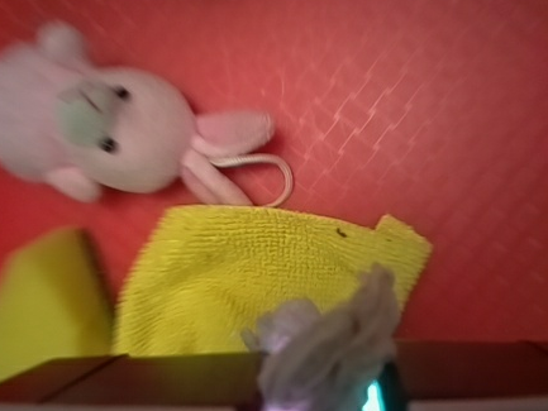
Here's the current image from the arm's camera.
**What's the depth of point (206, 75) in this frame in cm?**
14.8 centimetres

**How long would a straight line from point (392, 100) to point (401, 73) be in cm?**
0.9 centimetres

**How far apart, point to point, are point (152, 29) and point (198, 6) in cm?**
1.8 centimetres

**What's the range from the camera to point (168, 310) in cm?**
14.5 centimetres

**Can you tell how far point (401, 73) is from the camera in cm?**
13.7 centimetres

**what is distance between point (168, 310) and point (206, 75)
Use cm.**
8.2 centimetres

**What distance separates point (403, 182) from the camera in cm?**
13.9 centimetres

